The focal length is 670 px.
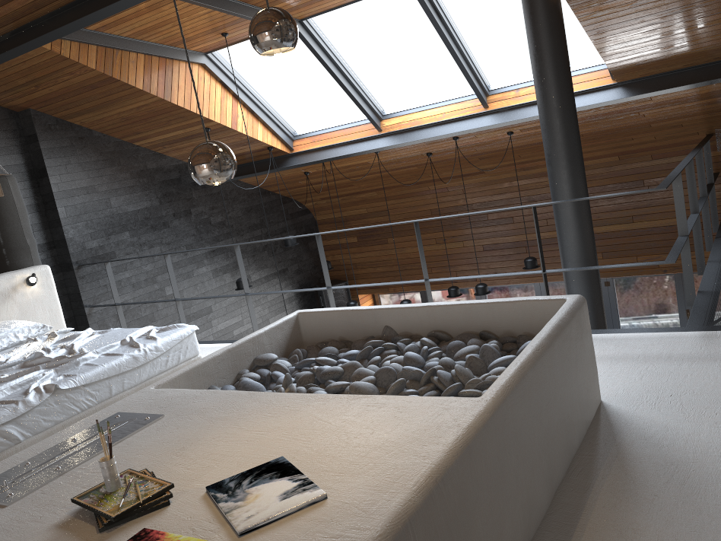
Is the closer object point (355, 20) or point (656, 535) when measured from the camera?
point (656, 535)

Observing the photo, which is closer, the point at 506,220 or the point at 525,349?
the point at 525,349

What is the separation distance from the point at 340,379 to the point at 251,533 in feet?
5.37

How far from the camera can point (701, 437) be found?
116 inches

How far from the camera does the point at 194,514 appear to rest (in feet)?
6.36

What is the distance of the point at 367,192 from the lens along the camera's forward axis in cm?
1027

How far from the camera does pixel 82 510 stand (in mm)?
2113

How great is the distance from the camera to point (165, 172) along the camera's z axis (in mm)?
8545

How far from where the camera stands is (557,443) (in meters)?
2.81

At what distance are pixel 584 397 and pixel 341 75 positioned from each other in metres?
4.97

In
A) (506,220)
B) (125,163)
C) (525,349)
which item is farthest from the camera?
(506,220)

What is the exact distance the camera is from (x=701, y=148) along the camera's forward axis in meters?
6.47

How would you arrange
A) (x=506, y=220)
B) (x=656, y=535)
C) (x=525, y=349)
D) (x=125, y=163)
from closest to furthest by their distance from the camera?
(x=656, y=535), (x=525, y=349), (x=125, y=163), (x=506, y=220)

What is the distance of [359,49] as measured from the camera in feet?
22.9

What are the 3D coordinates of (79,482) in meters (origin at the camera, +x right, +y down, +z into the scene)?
(-0.97, 0.73, 2.33)

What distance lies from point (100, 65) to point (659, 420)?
216 inches

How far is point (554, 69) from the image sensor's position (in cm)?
505

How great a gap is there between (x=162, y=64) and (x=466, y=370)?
5.19m

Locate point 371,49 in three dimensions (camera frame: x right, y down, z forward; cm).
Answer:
(11, -228, 694)

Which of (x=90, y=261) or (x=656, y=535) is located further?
(x=90, y=261)

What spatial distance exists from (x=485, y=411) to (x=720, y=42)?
4863mm

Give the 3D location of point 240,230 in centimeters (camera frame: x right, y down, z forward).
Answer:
(-172, -57, 965)

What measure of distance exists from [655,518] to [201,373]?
7.39ft
